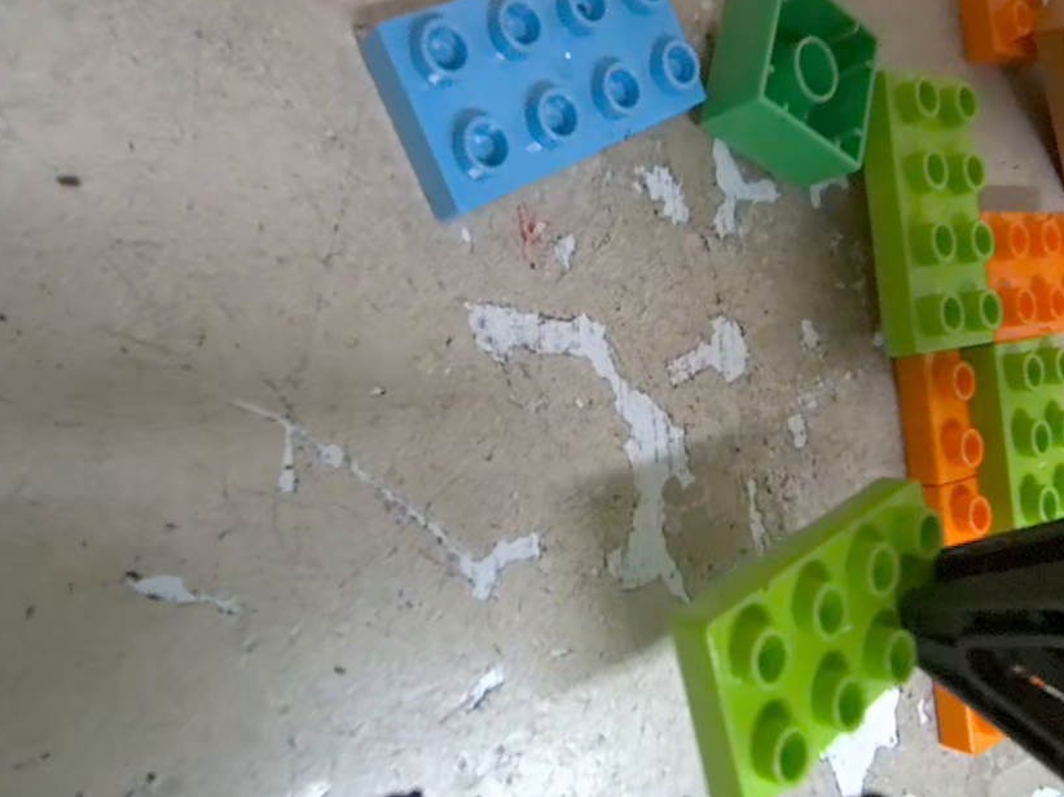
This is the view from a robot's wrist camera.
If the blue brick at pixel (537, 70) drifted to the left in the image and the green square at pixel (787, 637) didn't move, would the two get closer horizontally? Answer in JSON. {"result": "no"}
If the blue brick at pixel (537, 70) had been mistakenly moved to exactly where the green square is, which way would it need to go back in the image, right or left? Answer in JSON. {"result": "left"}
